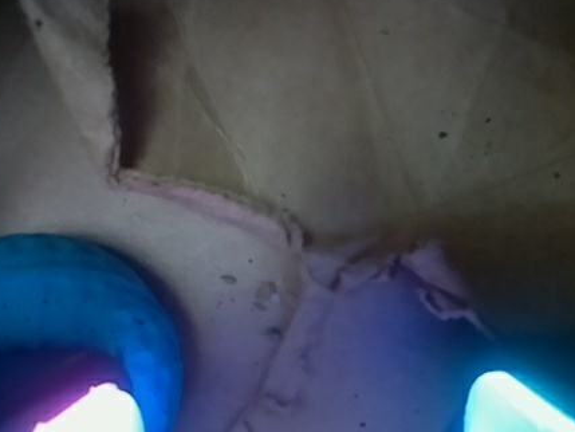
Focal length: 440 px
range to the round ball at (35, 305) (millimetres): 64
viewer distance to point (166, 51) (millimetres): 69
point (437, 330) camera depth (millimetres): 78
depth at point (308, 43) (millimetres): 76
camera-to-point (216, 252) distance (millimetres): 77
